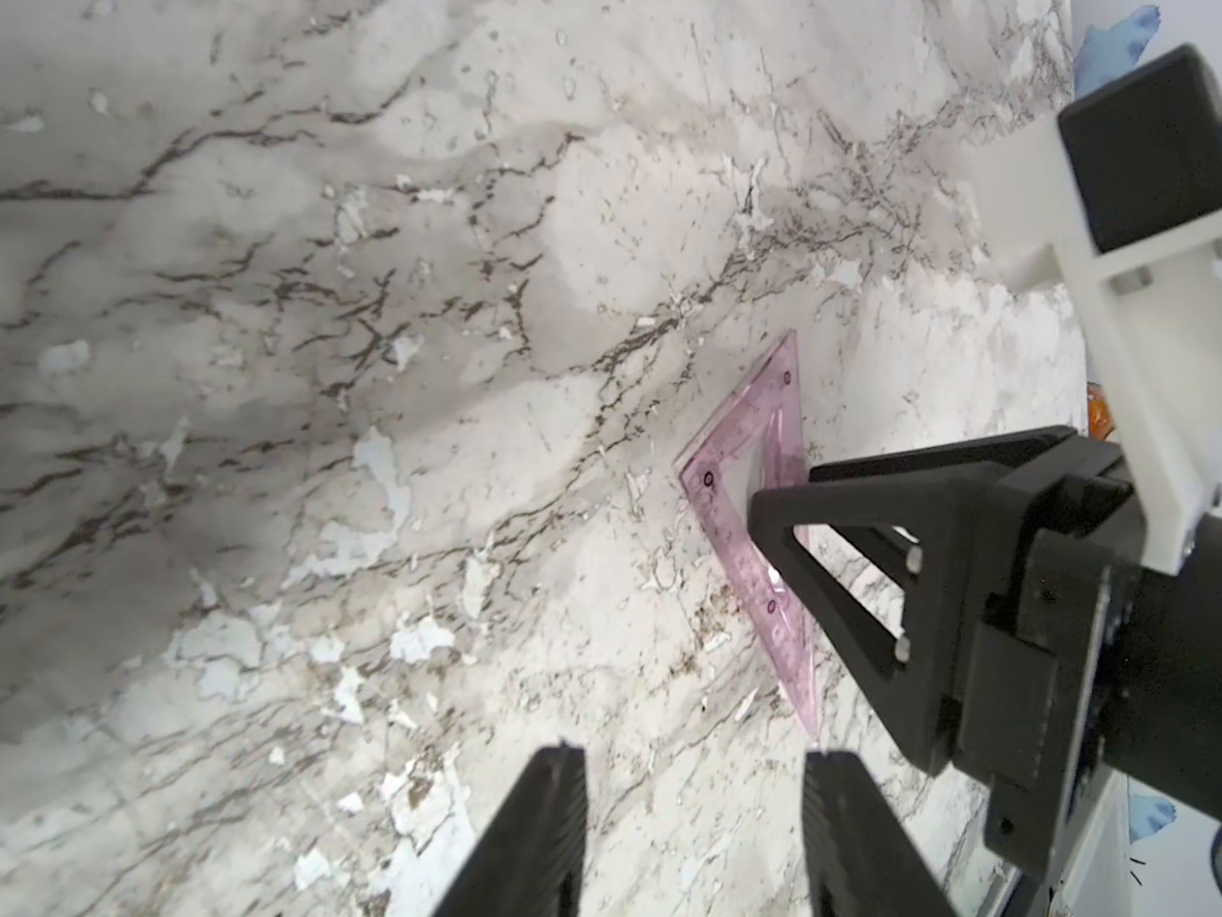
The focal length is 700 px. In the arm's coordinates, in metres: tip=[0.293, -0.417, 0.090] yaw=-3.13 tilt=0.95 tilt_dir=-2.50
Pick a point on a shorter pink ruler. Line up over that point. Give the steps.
Shorter pink ruler: at (762, 412)
Where the gripper would land: (429, 658)
Gap right in the image ~ 0.109 m
Gap up in the image ~ 0.047 m
Image right, in the arm's axes = (cos(yaw), sin(yaw)) = (cos(-3.13), sin(-3.13)) = (-1.000, -0.012)
Image up, in the arm's axes = (-sin(yaw), cos(yaw)) = (0.012, -1.000)
Move = gap right * image right + gap up * image up = 0.109 * (-1.000, -0.012) + 0.047 * (0.012, -1.000) = (-0.108, -0.048) m
New position = tip + move = (0.293, -0.417) + (-0.108, -0.048) = (0.185, -0.465) m
Distance to move = sqrt((-0.108)**2 + (-0.048)**2) = 0.118 m
Lined up to begin with (within 0.02 m)? 0.118 >= 0.02, so no
